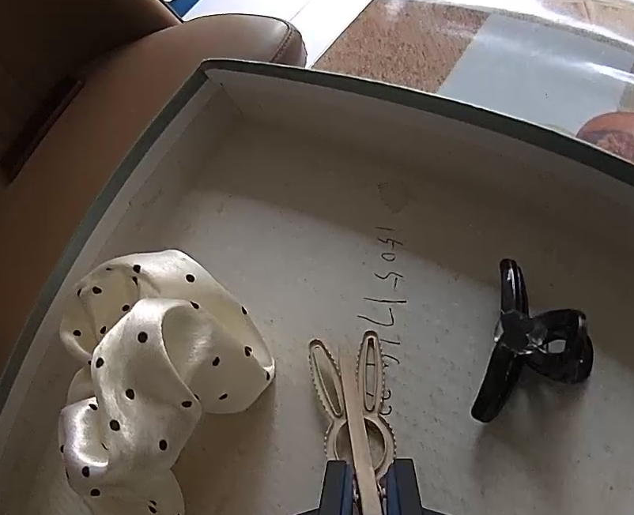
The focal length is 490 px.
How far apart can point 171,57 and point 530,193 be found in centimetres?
49.1

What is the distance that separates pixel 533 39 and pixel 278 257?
13.9cm

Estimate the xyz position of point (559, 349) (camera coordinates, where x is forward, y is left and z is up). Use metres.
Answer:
(0.107, -0.059, -0.021)

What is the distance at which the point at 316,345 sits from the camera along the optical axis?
14.3 cm

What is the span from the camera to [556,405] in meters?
0.113

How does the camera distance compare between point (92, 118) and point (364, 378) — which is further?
point (92, 118)

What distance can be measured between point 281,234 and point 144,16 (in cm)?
55.0

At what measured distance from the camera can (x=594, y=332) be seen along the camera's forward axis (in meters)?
0.117

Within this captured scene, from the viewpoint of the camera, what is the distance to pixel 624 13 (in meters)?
0.167

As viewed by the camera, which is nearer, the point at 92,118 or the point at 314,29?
the point at 92,118

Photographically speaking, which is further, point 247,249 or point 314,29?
point 314,29

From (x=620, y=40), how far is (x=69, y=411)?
0.235 metres

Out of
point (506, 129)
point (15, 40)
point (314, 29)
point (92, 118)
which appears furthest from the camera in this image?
point (314, 29)

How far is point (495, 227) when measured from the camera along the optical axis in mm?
141

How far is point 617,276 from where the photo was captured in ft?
0.395

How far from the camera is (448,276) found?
0.459ft

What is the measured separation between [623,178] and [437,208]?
2.35 inches

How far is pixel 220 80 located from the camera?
0.611 feet

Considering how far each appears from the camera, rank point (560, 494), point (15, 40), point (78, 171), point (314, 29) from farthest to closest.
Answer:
point (314, 29)
point (15, 40)
point (78, 171)
point (560, 494)

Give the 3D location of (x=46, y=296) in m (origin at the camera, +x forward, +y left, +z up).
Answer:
(0.167, 0.105, -0.010)

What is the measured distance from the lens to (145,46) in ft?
1.802

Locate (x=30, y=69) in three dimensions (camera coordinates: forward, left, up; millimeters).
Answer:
(611, 436, 308)

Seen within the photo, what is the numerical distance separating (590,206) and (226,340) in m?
0.106
